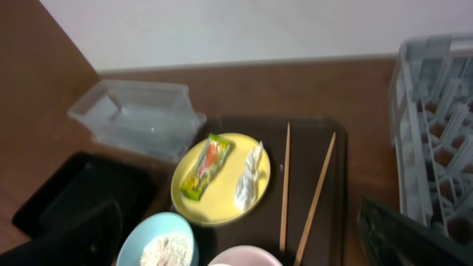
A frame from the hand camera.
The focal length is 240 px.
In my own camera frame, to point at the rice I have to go down.
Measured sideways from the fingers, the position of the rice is 10.2 centimetres to the left.
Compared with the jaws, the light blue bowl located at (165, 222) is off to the left.
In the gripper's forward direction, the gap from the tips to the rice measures 18.4 centimetres.
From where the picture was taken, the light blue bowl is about 37.6 centimetres away.
